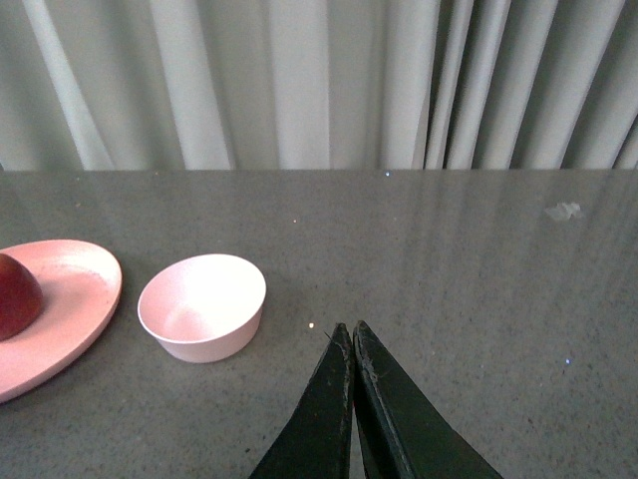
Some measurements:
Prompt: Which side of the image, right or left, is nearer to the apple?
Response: Left

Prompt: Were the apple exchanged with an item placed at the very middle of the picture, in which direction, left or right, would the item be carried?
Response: Left

